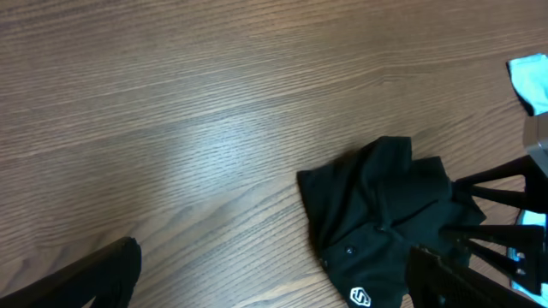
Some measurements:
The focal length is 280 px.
the black cloth at (x=379, y=204) left-right offset: Right 4.4 in.
end effector to the black cloth at (x=379, y=204) axial: 6.6 in.
